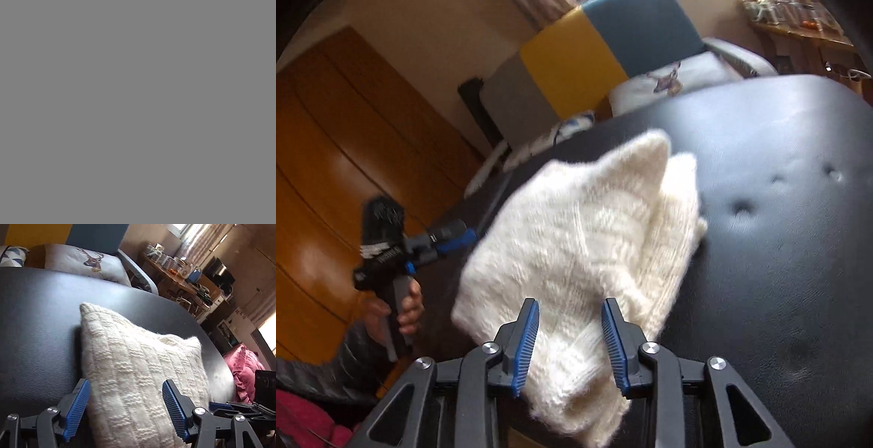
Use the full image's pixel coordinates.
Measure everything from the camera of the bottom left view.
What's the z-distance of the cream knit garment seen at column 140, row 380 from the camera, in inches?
Close to 6.0 inches.
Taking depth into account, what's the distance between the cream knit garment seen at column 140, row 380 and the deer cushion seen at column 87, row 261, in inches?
Somewhere around 27.7 inches.
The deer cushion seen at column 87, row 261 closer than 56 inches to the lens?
yes
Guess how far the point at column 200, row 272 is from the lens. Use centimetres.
Estimated at 180.1 centimetres.
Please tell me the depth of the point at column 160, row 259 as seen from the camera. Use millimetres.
Close to 1220 millimetres.
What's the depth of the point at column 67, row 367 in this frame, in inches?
Approximately 7.4 inches.
